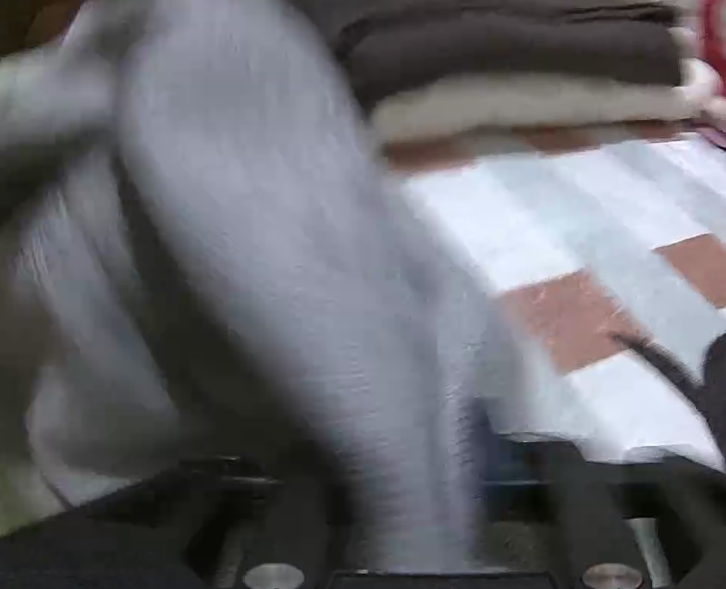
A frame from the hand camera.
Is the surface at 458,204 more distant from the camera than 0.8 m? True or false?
false
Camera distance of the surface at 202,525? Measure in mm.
70 mm
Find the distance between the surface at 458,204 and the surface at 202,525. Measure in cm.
35.7 cm
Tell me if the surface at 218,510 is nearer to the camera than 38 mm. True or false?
false
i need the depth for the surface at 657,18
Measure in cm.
45.4 cm
